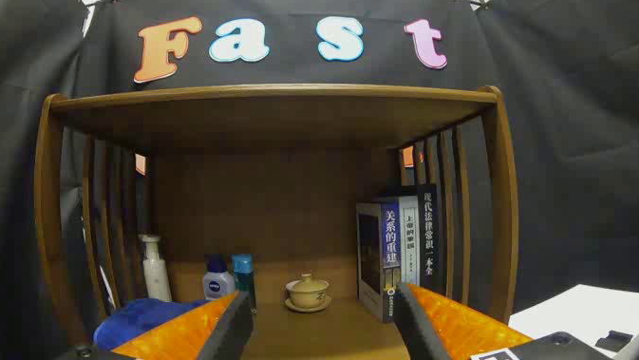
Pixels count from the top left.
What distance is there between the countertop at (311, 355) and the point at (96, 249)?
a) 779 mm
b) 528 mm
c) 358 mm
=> c
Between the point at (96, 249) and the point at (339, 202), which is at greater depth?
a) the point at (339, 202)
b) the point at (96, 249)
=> a
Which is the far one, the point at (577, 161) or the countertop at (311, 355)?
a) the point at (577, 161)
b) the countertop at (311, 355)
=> a
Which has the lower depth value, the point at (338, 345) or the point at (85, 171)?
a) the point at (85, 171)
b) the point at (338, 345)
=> a
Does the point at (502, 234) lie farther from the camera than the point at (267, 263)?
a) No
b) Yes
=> a
